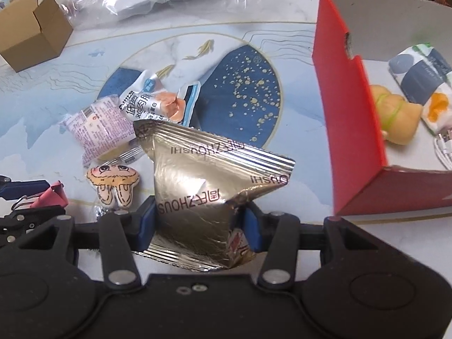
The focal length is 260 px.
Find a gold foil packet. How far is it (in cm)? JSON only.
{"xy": [206, 192], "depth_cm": 11.6}
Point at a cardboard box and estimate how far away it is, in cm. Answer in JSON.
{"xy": [30, 30], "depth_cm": 35.5}
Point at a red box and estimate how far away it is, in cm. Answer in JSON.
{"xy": [342, 119], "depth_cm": 19.6}
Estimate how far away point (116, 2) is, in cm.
37.9
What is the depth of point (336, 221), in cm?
8.6
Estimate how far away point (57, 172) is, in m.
0.292
